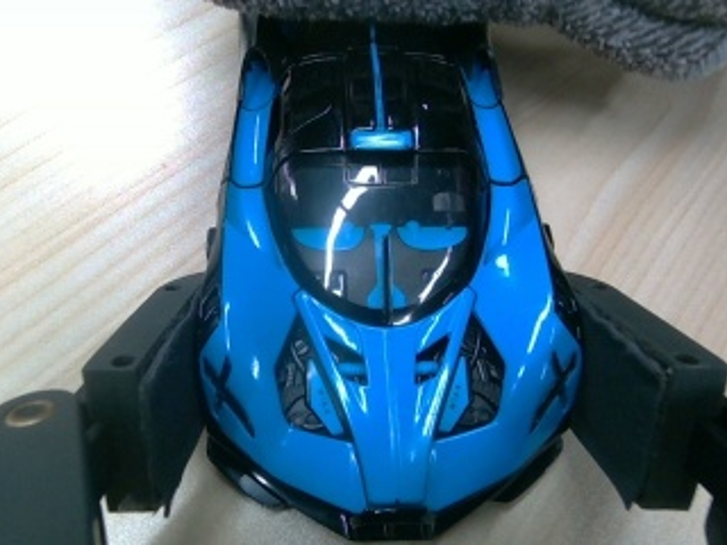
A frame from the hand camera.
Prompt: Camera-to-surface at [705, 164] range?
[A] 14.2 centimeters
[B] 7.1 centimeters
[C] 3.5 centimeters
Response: A

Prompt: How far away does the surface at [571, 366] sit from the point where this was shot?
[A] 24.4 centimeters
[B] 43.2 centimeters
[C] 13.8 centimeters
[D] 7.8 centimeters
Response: D

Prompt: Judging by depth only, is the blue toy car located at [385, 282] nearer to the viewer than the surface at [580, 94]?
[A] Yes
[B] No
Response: A

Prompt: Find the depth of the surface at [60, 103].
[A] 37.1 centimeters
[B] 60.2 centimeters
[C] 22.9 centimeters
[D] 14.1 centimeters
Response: D

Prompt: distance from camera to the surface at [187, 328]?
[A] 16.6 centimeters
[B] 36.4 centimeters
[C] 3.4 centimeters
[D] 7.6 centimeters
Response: D

